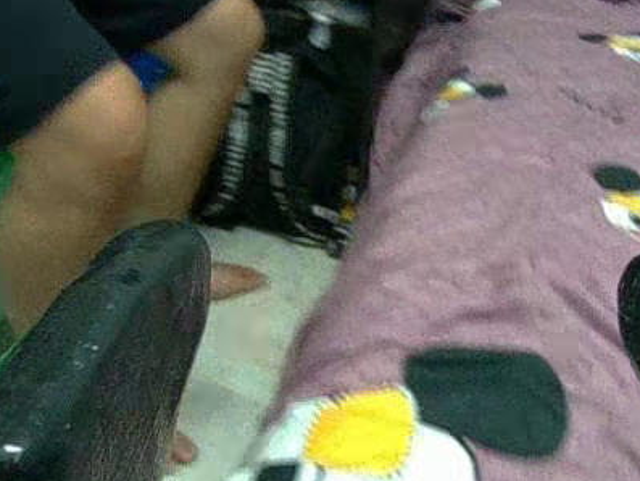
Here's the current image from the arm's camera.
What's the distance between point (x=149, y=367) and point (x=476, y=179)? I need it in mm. 582
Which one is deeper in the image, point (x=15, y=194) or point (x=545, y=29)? point (x=545, y=29)
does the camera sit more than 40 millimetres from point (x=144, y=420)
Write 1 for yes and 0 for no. 1
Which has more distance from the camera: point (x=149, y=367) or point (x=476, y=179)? point (x=476, y=179)
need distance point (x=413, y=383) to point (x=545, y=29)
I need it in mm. 766
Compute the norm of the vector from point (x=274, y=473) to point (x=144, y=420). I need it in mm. 322
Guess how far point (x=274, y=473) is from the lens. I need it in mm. 381
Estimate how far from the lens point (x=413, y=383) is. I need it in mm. 420
